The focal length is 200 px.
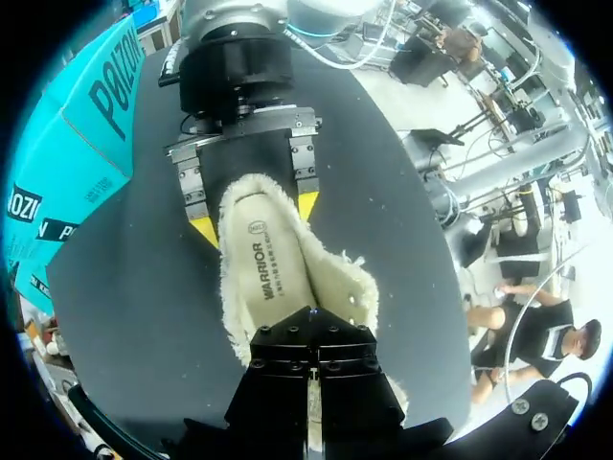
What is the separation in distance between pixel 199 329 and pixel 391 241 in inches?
9.60

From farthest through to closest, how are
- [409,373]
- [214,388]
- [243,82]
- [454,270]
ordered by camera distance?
[454,270] → [409,373] → [214,388] → [243,82]

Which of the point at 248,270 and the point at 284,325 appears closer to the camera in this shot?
the point at 284,325

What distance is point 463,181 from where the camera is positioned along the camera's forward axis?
0.760m

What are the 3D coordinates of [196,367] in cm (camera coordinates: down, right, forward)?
(14.3, -12.7, 16.0)

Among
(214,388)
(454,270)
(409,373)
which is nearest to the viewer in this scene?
(214,388)

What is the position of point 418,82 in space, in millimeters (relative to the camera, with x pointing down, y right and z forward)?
(-1604, 1097, 1438)

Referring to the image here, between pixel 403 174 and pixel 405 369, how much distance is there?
0.284 metres

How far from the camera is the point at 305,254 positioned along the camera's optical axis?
0.558 feet

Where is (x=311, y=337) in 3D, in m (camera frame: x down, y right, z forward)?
(0.042, 0.000, 0.076)

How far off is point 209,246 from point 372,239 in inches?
7.19

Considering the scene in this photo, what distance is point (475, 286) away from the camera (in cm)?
122.3

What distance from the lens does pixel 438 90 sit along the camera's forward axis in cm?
170.2

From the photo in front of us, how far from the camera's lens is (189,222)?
0.608ft

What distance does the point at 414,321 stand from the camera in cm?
23.4

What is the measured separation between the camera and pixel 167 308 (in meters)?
0.164

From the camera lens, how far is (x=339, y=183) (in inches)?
9.28

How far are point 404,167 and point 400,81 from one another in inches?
77.86

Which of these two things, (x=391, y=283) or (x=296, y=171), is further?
(x=391, y=283)

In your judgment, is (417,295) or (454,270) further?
(454,270)

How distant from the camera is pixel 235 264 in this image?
5.94 inches

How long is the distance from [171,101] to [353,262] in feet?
1.141

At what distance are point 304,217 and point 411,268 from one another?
16.1 centimetres
